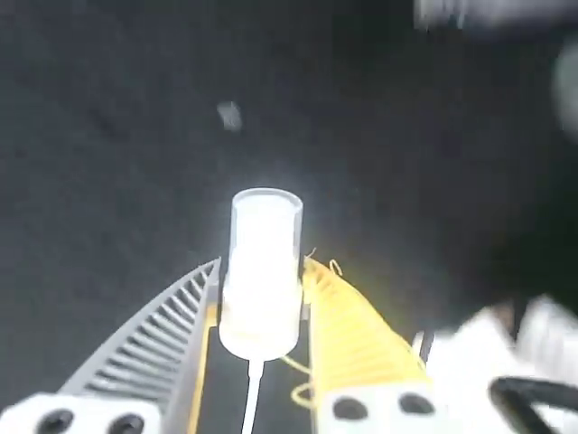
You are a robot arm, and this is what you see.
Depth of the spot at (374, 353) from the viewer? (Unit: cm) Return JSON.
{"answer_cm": 9.0}
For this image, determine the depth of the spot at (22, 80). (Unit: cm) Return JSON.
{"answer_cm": 24.9}
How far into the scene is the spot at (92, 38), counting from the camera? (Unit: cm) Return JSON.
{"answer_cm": 23.7}
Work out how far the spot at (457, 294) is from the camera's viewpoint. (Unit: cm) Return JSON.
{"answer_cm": 24.6}
